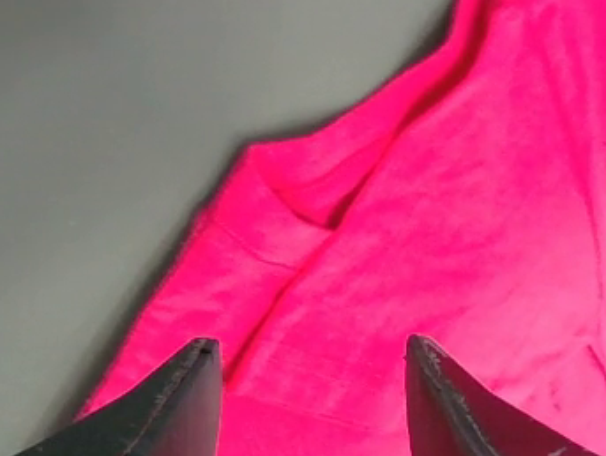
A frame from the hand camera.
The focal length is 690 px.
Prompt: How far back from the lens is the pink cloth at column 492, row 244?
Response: Approximately 31 cm

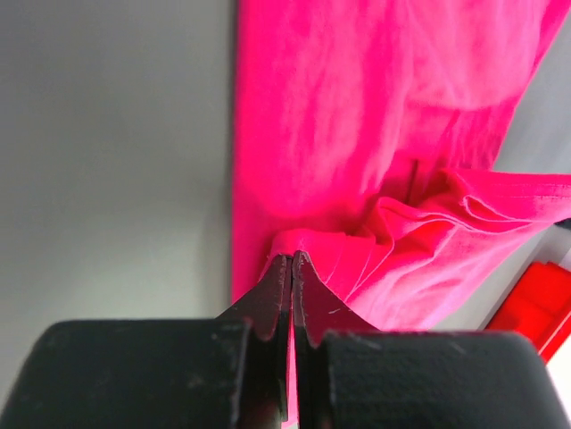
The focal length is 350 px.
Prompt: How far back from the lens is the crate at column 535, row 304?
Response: Approximately 53 cm

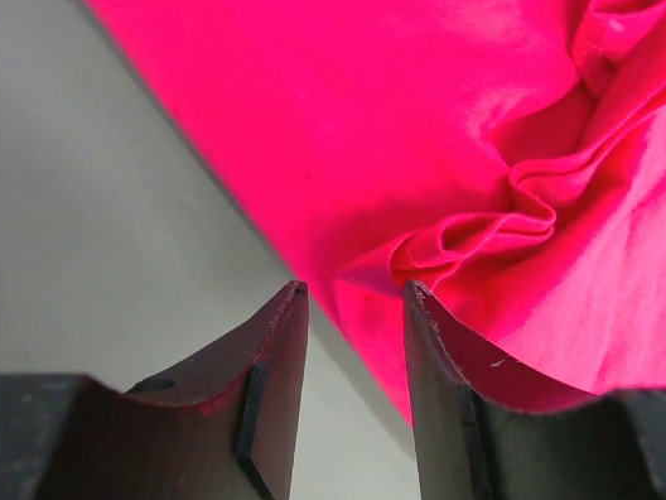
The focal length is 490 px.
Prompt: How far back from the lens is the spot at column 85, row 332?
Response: Approximately 16 cm

